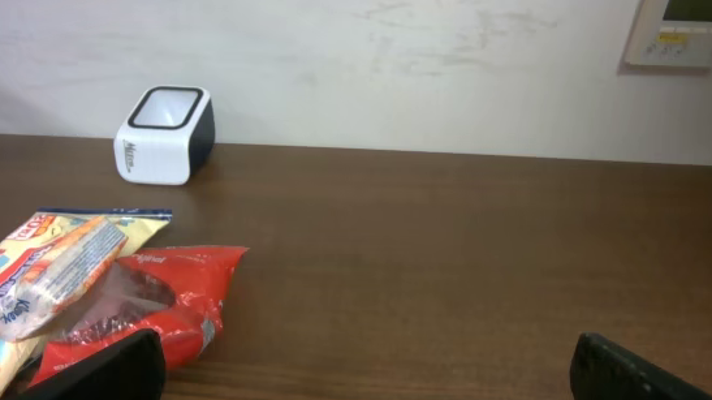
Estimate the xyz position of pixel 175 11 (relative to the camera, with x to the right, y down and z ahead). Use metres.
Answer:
(-0.236, -0.247, 0.554)

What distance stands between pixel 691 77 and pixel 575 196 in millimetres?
260

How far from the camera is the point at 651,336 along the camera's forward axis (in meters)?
0.32

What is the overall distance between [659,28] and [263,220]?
1.859 feet

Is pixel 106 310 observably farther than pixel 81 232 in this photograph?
No

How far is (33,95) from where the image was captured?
2.024 feet

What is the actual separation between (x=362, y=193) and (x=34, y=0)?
0.50 metres

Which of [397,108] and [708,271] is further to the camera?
[397,108]

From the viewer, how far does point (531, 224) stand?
461 mm

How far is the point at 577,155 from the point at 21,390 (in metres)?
0.69

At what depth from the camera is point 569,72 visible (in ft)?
1.89

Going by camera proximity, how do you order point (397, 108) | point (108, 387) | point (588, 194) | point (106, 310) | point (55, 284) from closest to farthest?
point (108, 387) → point (106, 310) → point (55, 284) → point (588, 194) → point (397, 108)

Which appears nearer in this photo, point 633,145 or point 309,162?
point 309,162

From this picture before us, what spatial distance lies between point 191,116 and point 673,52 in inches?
25.30

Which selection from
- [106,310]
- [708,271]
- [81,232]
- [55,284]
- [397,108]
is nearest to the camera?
[106,310]

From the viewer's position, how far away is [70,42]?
578 mm

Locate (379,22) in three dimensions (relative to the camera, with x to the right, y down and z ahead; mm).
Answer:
(31, -232, 552)

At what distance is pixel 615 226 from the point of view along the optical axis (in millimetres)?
464

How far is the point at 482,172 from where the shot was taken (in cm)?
57.3

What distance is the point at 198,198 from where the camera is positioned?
1.611ft

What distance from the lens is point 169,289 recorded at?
30.5 centimetres

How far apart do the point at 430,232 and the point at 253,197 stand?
209mm

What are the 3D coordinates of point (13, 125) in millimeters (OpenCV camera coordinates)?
(-514, -111, 640)
